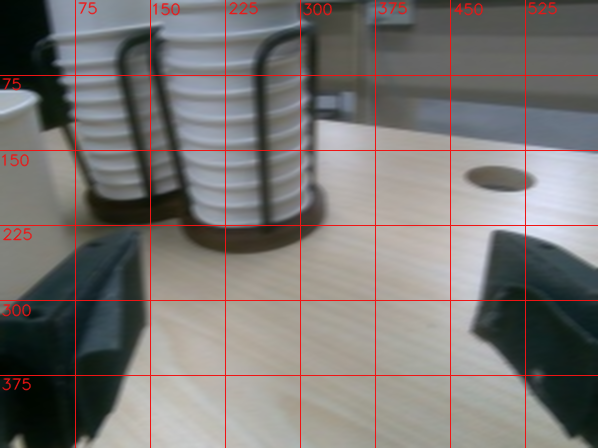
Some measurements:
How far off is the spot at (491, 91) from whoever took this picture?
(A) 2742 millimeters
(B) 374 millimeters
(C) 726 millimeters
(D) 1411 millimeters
D
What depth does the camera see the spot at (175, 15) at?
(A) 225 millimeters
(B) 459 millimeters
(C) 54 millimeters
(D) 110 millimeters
A
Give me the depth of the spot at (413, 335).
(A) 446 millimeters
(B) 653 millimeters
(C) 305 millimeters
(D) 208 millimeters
D
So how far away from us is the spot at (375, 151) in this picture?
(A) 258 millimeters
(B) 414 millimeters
B
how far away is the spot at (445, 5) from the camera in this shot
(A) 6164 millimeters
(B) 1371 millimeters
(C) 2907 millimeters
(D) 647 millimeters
B
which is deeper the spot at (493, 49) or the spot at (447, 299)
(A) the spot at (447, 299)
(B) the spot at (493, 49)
B
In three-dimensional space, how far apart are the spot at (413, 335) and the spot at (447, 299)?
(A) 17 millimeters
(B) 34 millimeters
B
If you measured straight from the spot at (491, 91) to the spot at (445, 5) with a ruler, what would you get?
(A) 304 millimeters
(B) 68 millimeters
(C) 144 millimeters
A
